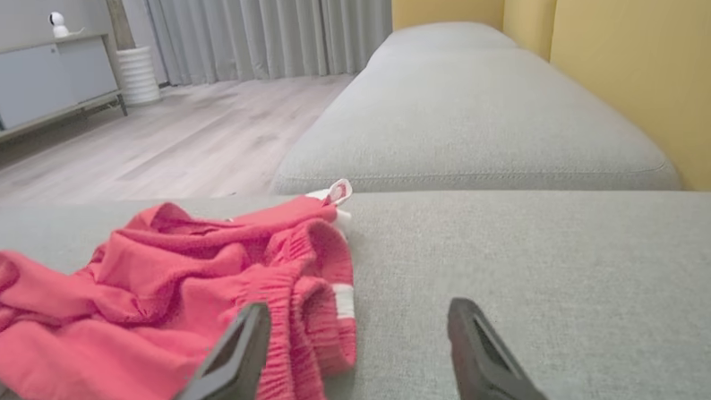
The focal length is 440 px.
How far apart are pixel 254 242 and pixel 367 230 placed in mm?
102

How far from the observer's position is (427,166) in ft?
1.957

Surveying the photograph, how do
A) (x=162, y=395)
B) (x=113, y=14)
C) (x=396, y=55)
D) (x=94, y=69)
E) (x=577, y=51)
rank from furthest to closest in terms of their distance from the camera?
(x=113, y=14), (x=94, y=69), (x=396, y=55), (x=577, y=51), (x=162, y=395)

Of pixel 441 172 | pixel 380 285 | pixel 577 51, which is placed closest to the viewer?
pixel 380 285

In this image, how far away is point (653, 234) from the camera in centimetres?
31.3

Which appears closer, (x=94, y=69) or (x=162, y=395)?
(x=162, y=395)

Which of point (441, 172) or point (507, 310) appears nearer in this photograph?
point (507, 310)

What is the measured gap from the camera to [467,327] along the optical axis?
0.093 meters

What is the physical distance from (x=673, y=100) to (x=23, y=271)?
76.6 centimetres

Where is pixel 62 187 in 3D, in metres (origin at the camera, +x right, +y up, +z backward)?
(-1.171, 0.050, -1.770)

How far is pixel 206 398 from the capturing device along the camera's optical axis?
7.3 centimetres

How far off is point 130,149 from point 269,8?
2.007 metres

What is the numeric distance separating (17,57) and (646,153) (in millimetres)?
2662

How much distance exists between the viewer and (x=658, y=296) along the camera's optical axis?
9.51 inches

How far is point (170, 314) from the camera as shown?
229mm

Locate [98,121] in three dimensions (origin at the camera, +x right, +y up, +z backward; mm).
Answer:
(-1665, 505, -2958)

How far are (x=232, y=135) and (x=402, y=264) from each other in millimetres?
2094

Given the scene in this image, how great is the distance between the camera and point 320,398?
0.534ft

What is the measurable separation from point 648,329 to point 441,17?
8.886 feet

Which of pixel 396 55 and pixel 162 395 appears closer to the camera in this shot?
pixel 162 395

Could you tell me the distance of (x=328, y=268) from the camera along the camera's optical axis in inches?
9.24

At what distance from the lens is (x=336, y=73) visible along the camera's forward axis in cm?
376.8

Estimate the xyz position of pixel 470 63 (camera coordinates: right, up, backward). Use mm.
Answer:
(282, 328, -1157)
